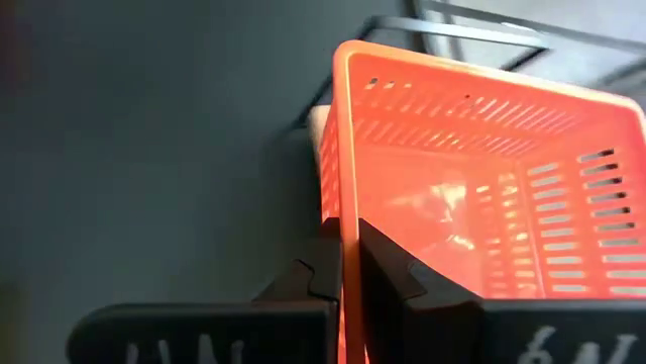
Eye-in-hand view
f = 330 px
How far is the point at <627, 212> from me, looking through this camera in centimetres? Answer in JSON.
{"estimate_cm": 16.4}
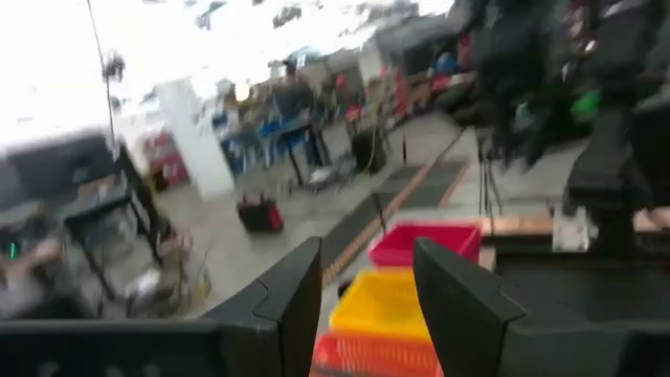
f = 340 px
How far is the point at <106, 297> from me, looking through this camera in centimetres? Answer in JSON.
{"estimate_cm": 300.9}
